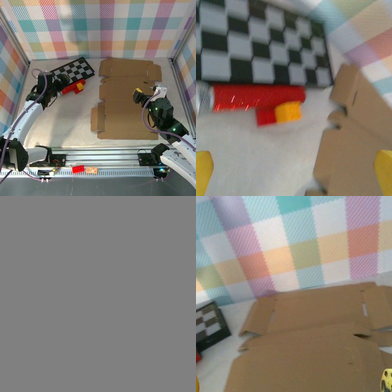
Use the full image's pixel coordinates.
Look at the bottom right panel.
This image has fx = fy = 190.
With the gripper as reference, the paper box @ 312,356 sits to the right.
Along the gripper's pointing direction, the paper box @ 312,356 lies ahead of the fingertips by 27.5 cm.
